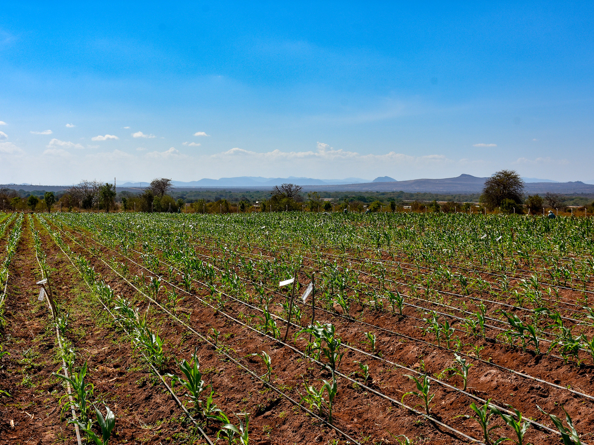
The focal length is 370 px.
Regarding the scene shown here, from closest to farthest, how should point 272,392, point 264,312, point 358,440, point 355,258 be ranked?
1. point 358,440
2. point 272,392
3. point 264,312
4. point 355,258

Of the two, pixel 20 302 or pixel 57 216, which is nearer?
pixel 20 302

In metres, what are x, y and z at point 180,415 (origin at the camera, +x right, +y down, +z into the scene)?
(-1.24, 2.07, 3.96)

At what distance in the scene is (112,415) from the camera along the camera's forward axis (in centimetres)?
315

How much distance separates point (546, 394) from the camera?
4.09 meters

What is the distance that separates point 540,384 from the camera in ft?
14.0

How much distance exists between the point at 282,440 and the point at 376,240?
9.56 m

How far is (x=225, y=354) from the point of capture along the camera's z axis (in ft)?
17.1

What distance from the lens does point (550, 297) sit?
7068 millimetres

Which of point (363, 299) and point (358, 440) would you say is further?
point (363, 299)

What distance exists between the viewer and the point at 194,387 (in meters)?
3.80

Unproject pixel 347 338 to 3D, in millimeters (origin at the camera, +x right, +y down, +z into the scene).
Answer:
(795, 1836, 5869)

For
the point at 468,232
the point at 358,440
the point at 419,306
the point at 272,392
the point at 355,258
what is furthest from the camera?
the point at 468,232

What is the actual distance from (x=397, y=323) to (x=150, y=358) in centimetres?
390

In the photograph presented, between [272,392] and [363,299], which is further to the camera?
[363,299]

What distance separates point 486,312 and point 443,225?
40.2 ft

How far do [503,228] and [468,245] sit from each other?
516 cm

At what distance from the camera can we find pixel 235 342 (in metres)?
5.76

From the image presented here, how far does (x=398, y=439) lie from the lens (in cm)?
350

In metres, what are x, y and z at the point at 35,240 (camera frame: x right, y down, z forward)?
(-10.64, 0.74, 15.05)

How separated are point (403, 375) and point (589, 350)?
95.0 inches

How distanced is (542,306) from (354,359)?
3.72m

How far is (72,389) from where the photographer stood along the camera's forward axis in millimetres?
4593
